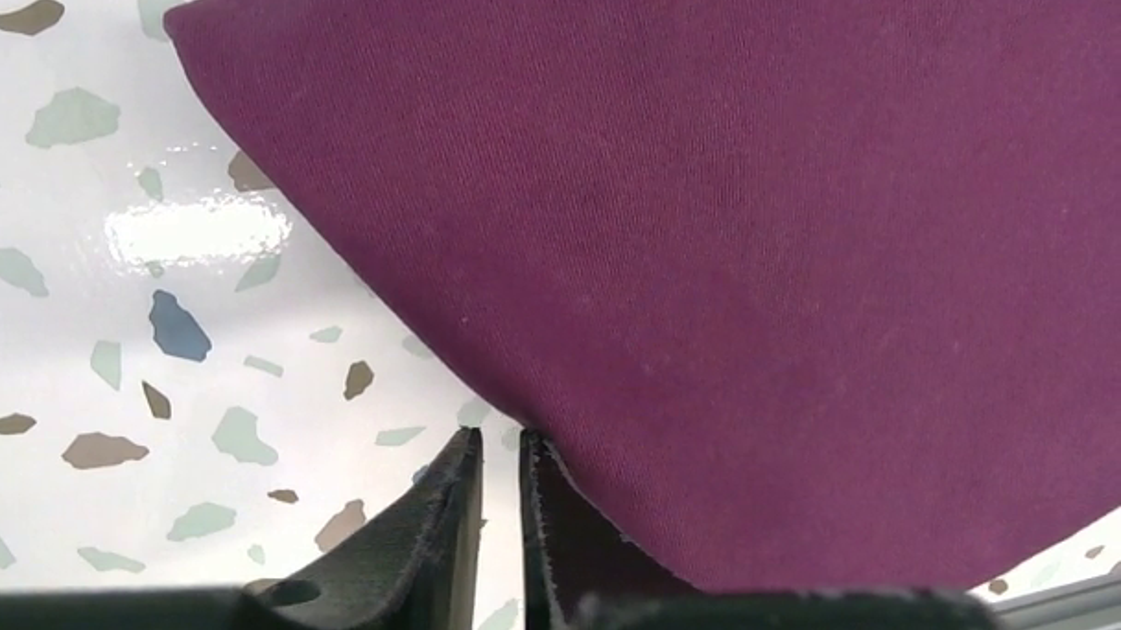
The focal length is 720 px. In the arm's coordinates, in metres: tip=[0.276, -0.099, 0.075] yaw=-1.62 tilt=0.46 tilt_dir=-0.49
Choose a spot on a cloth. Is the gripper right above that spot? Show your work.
Cloth: pixel (729, 166)
Where the gripper would land: (503, 437)
Gap right in the image ≈ 0.044 m
Gap up in the image ≈ 0.053 m
Image right, in the arm's axes = (cos(yaw), sin(yaw)) = (cos(-1.62), sin(-1.62)) = (-0.049, -0.999)
Image up, in the arm's axes = (-sin(yaw), cos(yaw)) = (0.999, -0.049)
Move = gap right * image right + gap up * image up = 0.044 * (-0.049, -0.999) + 0.053 * (0.999, -0.049) = (0.051, -0.047) m
Target = tip + move = (0.276, -0.099) + (0.051, -0.047) = (0.327, -0.146) m
Distance to move = sqrt(0.051^2 + (-0.047)^2) = 0.069 m
Lined up (within 0.02 m)? 0.069 >= 0.02, so no
